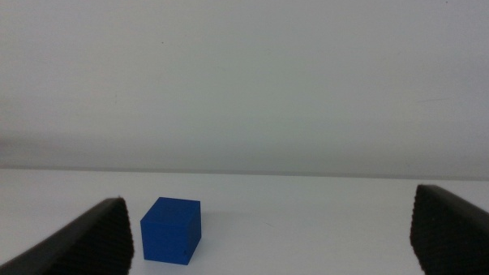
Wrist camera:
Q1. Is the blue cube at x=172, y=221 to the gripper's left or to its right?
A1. Left

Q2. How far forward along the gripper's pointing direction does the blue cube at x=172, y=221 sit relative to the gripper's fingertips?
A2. 242 millimeters

